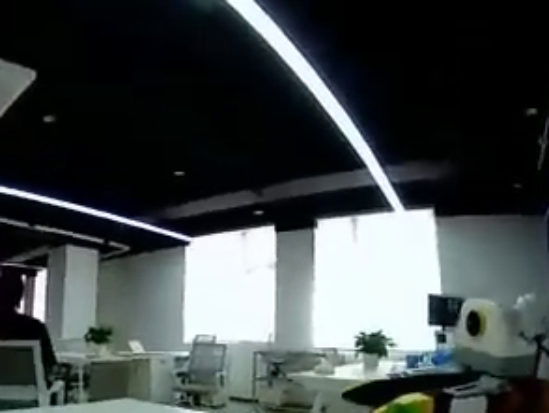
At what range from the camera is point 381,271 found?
190.21 inches

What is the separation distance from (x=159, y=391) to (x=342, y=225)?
10.373 feet

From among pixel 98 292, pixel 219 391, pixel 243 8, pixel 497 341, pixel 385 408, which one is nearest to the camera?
pixel 385 408

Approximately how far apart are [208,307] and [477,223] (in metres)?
4.084

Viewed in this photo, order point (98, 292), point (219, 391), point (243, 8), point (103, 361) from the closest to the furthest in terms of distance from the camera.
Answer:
point (243, 8) < point (103, 361) < point (219, 391) < point (98, 292)

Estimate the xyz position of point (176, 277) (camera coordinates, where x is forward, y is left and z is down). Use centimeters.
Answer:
(608.5, 155.7, 111.9)

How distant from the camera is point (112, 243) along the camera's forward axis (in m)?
6.211

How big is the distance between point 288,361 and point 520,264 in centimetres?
319.5

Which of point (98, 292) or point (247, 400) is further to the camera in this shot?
point (98, 292)

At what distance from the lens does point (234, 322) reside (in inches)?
218.52

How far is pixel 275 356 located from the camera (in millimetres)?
4687

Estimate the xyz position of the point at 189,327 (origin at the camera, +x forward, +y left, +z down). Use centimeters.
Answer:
(583.5, 131.4, 188.2)

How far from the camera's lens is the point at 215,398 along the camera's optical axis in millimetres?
4182

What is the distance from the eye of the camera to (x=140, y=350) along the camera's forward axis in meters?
4.315

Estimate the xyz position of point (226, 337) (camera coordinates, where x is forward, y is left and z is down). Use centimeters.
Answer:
(551.0, 68.0, 190.3)

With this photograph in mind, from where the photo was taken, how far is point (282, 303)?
5279 millimetres

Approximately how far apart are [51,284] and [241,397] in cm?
369.0

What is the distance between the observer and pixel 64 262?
18.842 ft

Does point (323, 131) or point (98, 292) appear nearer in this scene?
point (323, 131)

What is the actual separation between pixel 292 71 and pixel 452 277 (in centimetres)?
330.4

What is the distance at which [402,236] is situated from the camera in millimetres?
4886

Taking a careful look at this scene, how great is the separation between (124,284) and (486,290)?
223.18 inches
